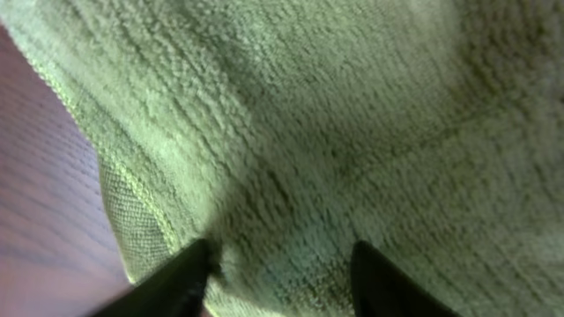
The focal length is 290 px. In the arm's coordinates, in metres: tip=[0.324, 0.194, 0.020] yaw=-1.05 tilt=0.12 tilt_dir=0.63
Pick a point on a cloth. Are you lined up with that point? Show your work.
Cloth: at (304, 127)
Where the gripper would land: (278, 256)
Error right in the picture ≈ 0.008 m
Error up in the picture ≈ 0.044 m
Picture right, in the arm's axes = (cos(yaw), sin(yaw)) = (cos(-1.05), sin(-1.05)) = (0.498, -0.867)
Picture up, in the arm's axes = (-sin(yaw), cos(yaw)) = (0.867, 0.498)
Move = error right × picture right + error up × picture up = 0.008 × (0.498, -0.867) + 0.044 × (0.867, 0.498) = (0.042, 0.015) m
New position = tip + move = (0.324, 0.194) + (0.042, 0.015) = (0.366, 0.209) m
Length of the move = √(0.042² + 0.015²) = 0.045 m
Lined up (within 0.02 m)? 0.045 ≥ 0.02, so no
